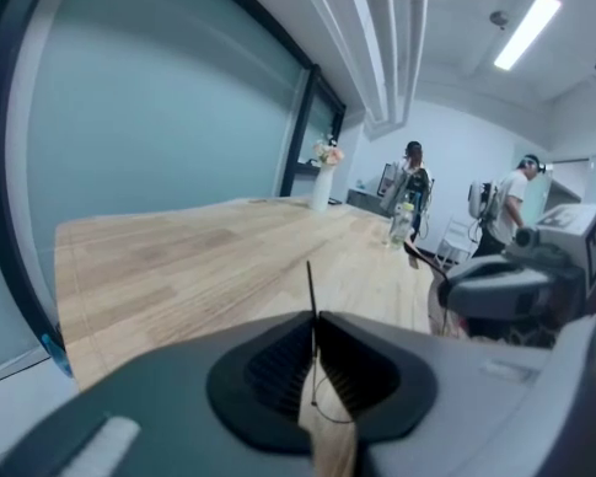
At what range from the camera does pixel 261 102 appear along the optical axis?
0.930 metres

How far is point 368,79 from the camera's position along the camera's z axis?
1.295m

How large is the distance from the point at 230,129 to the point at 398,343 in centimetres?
108.6

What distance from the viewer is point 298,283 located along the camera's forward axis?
278 millimetres

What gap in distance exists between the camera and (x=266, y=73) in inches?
32.76

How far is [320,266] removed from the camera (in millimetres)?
347

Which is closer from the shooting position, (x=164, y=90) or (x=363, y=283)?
(x=363, y=283)

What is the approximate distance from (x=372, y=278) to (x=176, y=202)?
889 mm

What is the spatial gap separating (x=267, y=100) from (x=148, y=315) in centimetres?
121.9

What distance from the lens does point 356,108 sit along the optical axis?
5.999ft

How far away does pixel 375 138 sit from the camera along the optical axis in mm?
2632

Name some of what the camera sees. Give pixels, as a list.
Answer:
- wooden counter (199, 258)

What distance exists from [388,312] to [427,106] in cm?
344.2

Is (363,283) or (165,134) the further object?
(165,134)

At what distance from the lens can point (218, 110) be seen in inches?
29.26

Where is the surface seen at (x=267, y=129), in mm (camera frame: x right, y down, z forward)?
(-209, -705, 1091)

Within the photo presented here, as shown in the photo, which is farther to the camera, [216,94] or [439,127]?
[439,127]

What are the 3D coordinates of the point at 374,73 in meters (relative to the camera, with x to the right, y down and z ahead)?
(0.656, -1.460, 1.204)
